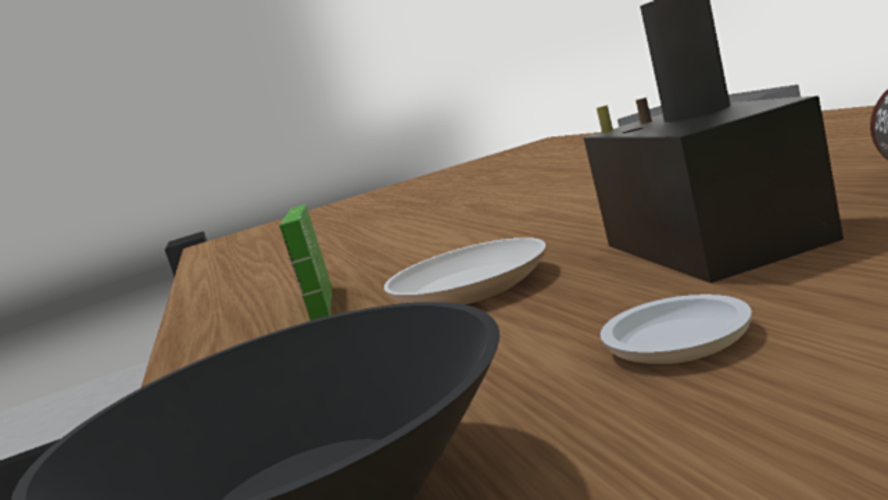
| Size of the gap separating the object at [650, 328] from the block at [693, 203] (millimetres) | 40 |
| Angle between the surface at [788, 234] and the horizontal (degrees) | 90 |
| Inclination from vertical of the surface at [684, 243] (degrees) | 0 |
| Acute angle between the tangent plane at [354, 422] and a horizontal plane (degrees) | 47 |
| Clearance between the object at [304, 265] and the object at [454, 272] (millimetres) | 46 |
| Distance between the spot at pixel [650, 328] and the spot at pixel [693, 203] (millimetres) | 70 |
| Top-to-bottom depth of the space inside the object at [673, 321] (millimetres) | 7 |
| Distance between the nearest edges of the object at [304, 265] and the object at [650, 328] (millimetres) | 226 |
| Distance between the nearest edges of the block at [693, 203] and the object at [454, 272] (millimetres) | 41 |
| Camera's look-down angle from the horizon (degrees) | 11 |
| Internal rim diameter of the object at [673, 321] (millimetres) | 48 |
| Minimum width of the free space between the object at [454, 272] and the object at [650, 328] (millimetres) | 102 |
